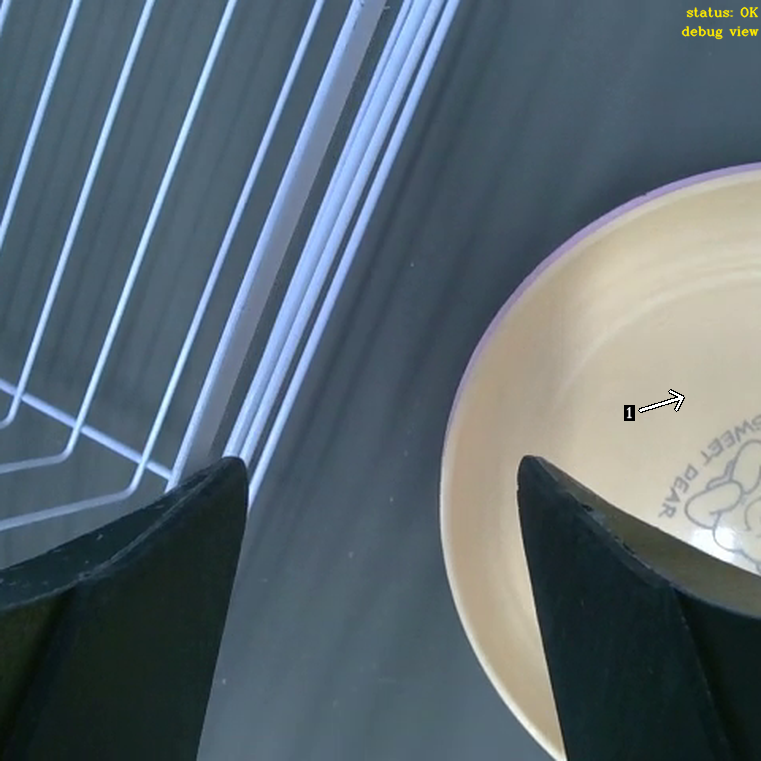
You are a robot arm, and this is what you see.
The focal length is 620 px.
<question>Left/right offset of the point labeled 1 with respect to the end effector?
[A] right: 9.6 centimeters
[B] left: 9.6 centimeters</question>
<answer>[A]</answer>
